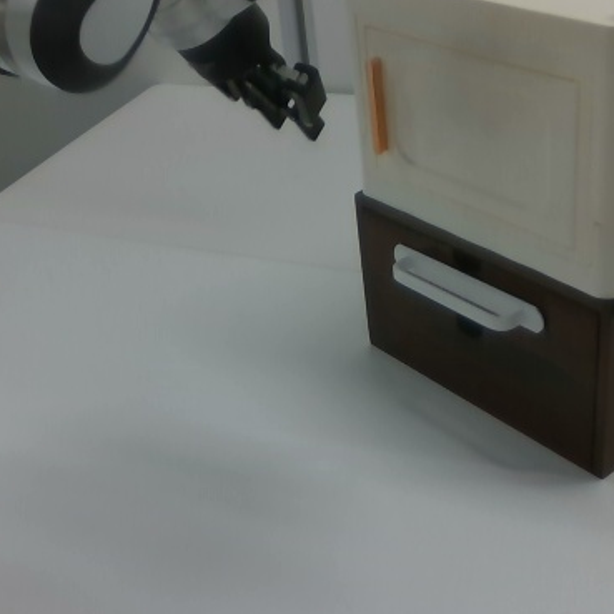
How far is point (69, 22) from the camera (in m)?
0.67
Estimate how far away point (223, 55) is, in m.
0.81
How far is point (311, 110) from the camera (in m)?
0.87
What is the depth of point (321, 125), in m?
0.93
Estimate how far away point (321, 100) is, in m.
0.88
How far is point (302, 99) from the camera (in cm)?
84.6
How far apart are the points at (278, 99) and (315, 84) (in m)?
0.04
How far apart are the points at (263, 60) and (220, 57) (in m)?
0.04
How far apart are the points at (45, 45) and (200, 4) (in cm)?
13.8
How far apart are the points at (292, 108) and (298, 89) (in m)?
0.06
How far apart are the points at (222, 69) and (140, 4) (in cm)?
13.8
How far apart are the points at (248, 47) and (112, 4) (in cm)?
16.3
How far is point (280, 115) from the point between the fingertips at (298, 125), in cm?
2.2
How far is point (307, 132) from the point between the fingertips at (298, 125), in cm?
3.3
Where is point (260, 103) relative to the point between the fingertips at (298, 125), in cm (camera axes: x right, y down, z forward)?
-3.6, -1.7, -1.8
